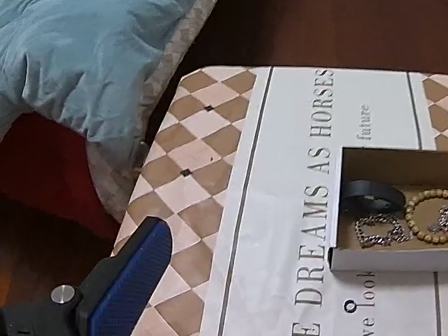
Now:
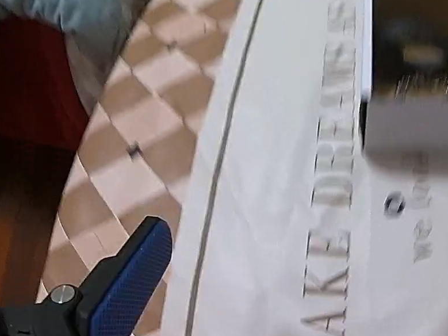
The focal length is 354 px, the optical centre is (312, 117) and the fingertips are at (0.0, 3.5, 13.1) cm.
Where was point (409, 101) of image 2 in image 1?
[363, 240]
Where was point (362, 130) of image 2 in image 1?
[329, 260]
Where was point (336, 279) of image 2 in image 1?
out of view
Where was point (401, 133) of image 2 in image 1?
[356, 263]
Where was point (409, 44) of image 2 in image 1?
[366, 196]
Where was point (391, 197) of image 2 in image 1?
[348, 301]
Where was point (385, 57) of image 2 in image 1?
[348, 203]
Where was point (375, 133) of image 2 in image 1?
[338, 263]
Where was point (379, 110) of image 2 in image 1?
[341, 252]
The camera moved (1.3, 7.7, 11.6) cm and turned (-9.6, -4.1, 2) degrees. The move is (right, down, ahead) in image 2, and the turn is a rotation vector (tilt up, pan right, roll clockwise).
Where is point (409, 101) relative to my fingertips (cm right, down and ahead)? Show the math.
Match in image 1: (363, 240)
Lens distortion: too large to triangulate
Depth ≈ 19.9 cm
Right of the camera = (x - centre x) · depth / focal length = (409 - 312) · 19.9 / 354 = 5.5 cm
Down from the camera = (y - centre y) · depth / focal length = (101 - 117) · 19.9 / 354 = -0.9 cm
From the fingertips = (right, down, depth) - fingertips = (5.5, -0.9, 19.9) - (0.0, 3.5, 13.1) = (5.5, -4.4, 6.8) cm
Would closing now pinch that exact spot? no
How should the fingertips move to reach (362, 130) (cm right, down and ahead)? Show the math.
Match in image 1: (329, 260)
Lens distortion: too large to triangulate
Depth ≈ 23.4 cm
Right of the camera = (x - centre x) · depth / focal length = (362 - 312) · 23.4 / 354 = 3.3 cm
Down from the camera = (y - centre y) · depth / focal length = (130 - 117) · 23.4 / 354 = 0.9 cm
From the fingertips = (right, down, depth) - fingertips = (3.3, 0.9, 23.4) - (0.0, 3.5, 13.1) = (3.3, -2.6, 10.3) cm
Would closing now pinch that exact spot? no
